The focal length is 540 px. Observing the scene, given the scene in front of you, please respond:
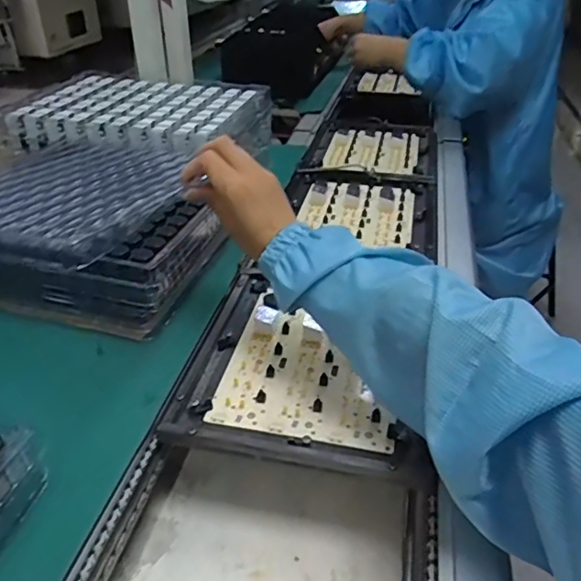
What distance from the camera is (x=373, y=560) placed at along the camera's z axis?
0.481m

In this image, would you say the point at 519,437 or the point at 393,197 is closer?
the point at 519,437

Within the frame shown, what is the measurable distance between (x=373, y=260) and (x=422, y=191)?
482 millimetres

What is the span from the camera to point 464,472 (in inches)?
12.92

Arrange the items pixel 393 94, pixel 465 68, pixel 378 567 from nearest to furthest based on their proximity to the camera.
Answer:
1. pixel 378 567
2. pixel 465 68
3. pixel 393 94

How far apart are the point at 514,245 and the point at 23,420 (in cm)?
132.3

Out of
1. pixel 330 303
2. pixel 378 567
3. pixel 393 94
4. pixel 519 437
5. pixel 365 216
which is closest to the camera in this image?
pixel 519 437

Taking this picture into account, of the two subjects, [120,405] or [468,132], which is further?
[468,132]

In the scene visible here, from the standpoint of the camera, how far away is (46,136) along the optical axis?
2.753 feet

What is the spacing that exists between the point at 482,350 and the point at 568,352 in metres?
0.048

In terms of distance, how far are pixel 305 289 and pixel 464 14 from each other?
1112mm

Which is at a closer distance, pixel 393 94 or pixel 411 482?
pixel 411 482

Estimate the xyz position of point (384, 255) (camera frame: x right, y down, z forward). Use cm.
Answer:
(7.5, -2.8, 43.7)

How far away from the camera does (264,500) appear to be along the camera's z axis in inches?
21.26

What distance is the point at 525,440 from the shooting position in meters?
0.302

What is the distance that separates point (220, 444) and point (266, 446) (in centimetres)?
3.9

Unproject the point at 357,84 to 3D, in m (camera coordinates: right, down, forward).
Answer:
(0.179, -0.547, 1.449)

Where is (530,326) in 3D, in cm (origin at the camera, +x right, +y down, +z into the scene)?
(14.7, 2.2, 33.5)

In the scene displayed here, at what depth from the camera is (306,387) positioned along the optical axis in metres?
0.518

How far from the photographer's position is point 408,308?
38.0 cm

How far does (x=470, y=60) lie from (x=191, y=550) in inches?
39.23

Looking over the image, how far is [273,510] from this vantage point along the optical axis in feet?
1.747

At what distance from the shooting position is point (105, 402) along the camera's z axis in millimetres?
490
